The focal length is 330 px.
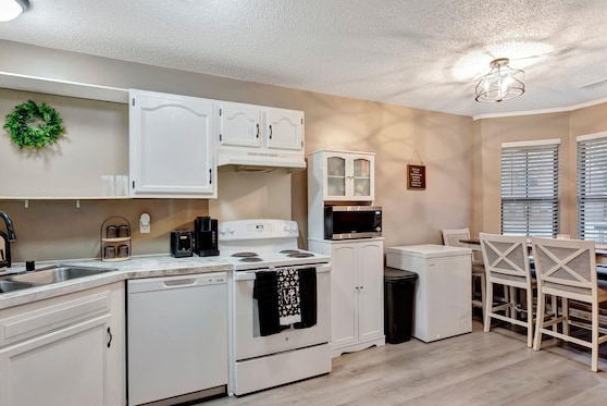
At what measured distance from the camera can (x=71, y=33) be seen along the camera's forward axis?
222 cm

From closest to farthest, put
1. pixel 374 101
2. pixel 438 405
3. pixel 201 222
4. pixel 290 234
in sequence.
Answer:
pixel 438 405 → pixel 201 222 → pixel 290 234 → pixel 374 101

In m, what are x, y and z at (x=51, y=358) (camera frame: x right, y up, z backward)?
(-1.29, -0.80, -1.61)

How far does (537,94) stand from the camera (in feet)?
12.2

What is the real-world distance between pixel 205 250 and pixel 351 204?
1574 millimetres

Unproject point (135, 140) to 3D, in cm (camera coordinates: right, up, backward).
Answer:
(-123, 45, -236)

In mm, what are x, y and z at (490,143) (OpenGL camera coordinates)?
(2444, 782, -4449)

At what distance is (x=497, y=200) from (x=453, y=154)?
855mm

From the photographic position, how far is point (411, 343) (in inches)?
128

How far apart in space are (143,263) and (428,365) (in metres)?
2.44

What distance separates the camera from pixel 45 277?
2095 mm

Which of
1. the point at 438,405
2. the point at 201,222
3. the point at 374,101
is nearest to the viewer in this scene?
the point at 438,405

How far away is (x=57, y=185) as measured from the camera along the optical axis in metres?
2.38

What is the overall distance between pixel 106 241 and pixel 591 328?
13.7ft

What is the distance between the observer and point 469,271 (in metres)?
3.50

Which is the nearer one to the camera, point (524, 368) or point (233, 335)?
point (233, 335)

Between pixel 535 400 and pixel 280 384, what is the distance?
1.77 meters

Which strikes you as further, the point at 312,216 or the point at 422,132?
the point at 422,132

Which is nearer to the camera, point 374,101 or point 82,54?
point 82,54

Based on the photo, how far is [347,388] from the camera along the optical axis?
2.43m

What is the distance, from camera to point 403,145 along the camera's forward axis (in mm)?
4019

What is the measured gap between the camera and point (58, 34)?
7.29 ft

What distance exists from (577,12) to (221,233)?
2894 mm
